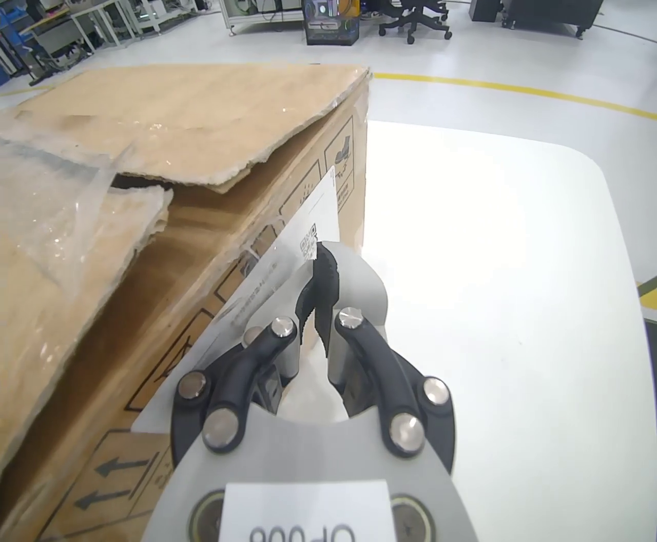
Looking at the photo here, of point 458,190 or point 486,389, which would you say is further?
point 458,190

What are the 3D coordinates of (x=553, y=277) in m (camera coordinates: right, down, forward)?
(0.220, 0.017, 0.219)

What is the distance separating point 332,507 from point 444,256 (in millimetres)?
241

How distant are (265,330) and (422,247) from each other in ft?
0.707

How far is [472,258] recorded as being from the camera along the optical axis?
241 mm

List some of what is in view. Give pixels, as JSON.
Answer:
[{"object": "box", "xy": [155, 118]}, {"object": "white label", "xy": [288, 257]}]

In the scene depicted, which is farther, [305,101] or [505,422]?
[505,422]

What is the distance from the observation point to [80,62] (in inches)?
127.49

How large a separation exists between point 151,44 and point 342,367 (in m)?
4.824

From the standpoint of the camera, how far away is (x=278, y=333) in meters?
0.081

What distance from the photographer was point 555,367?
17.9 centimetres

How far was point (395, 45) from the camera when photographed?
2073mm

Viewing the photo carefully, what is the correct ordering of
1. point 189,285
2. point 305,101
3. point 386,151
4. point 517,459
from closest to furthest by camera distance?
1. point 189,285
2. point 305,101
3. point 517,459
4. point 386,151

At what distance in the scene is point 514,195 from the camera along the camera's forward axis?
0.277m

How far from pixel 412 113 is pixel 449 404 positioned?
1.780 metres

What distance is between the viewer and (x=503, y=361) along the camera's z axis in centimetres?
18.8

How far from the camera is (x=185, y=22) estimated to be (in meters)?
3.540

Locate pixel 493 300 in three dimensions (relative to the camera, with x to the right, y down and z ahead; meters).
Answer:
(0.155, 0.037, 0.216)
